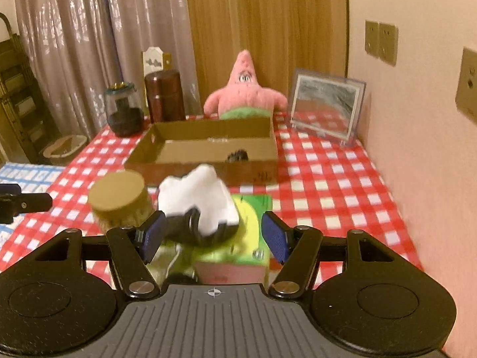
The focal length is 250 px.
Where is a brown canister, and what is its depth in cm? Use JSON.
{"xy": [163, 85], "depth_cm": 67.1}
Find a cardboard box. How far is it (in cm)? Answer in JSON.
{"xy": [171, 148], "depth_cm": 68.7}
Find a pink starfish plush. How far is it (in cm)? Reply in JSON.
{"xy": [242, 97], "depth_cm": 65.0}
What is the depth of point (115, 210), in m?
0.308
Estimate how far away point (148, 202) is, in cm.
35.0
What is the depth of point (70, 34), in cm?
155.9
